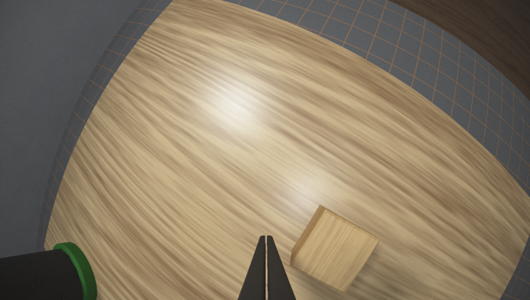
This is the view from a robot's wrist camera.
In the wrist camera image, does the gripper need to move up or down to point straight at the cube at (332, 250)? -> down
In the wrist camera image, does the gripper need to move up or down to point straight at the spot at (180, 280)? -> down
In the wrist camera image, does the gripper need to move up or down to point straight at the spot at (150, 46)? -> up
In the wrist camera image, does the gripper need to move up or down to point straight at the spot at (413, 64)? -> up
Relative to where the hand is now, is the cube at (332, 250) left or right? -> right
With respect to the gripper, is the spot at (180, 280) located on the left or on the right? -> left
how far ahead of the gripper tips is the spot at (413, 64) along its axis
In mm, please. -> 82
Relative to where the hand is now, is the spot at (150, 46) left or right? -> left
